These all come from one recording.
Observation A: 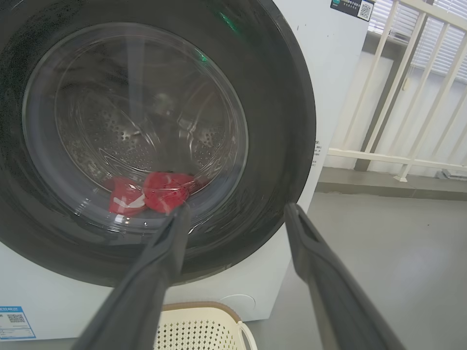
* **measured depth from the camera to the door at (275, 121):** 0.327 meters
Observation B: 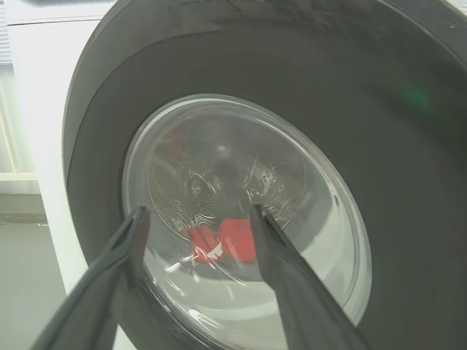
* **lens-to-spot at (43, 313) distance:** 0.685 meters
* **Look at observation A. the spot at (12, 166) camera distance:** 0.313 meters
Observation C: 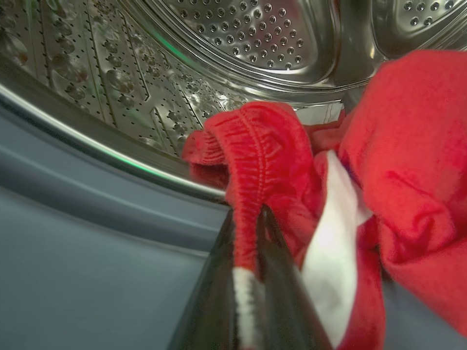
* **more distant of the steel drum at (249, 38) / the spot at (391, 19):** The steel drum at (249, 38)
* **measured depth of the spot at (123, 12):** 0.301 meters
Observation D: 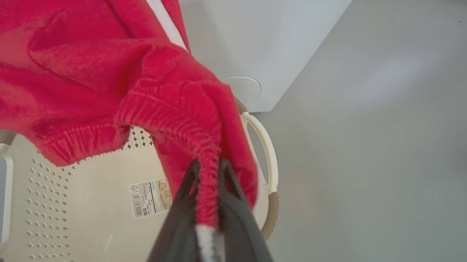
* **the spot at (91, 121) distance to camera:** 0.113 meters
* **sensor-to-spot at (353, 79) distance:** 0.643 meters
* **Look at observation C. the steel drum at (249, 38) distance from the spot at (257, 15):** 0.032 meters
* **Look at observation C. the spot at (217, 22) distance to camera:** 0.325 meters
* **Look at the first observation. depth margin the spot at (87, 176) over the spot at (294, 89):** 0.140 meters
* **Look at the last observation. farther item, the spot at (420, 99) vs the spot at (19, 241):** The spot at (420, 99)
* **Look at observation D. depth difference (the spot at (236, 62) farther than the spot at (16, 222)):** 0.111 meters
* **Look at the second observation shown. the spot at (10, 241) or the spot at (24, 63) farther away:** The spot at (10, 241)
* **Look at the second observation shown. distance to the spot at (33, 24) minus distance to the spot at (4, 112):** -0.747 meters
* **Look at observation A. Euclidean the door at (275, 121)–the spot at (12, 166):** 0.353 meters
